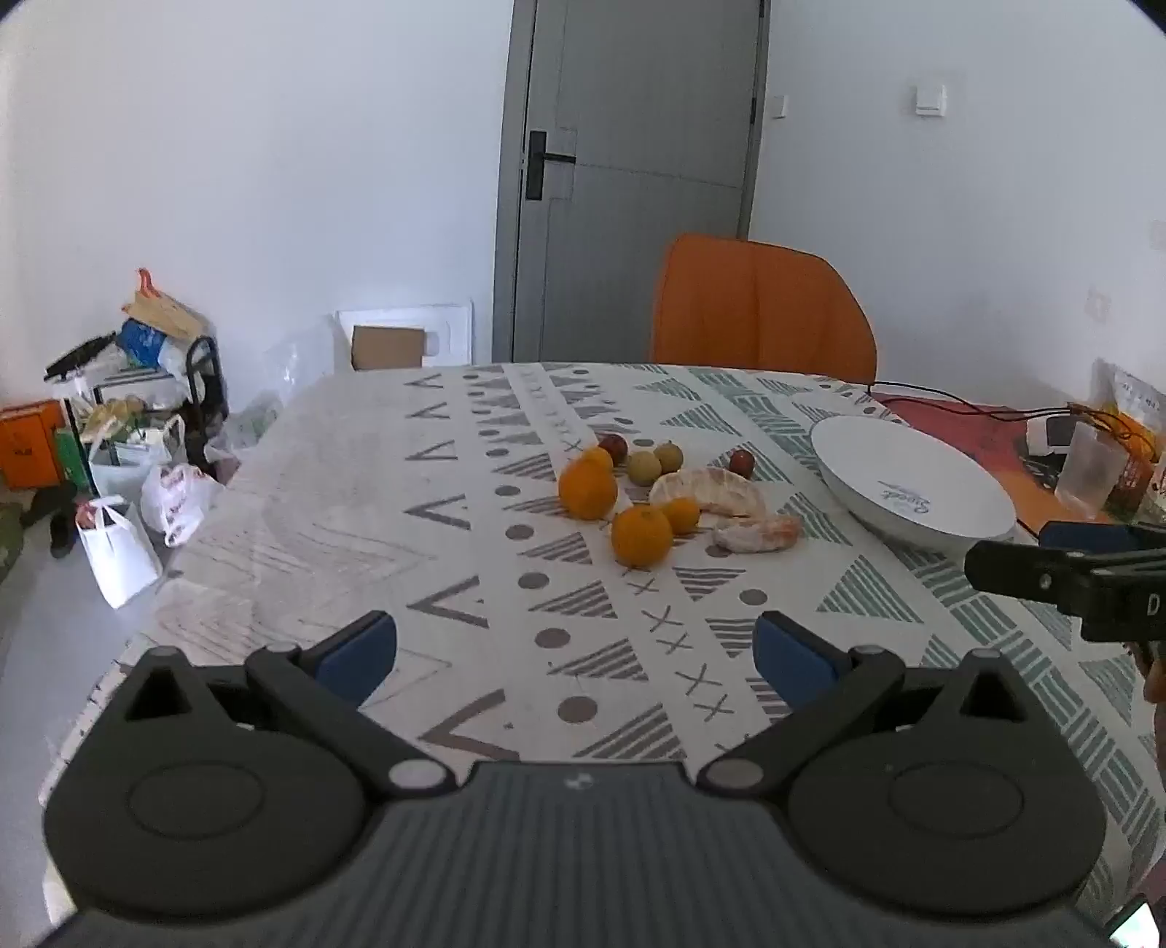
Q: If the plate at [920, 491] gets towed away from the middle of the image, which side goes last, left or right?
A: Left.
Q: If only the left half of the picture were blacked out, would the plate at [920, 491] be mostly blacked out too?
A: No.
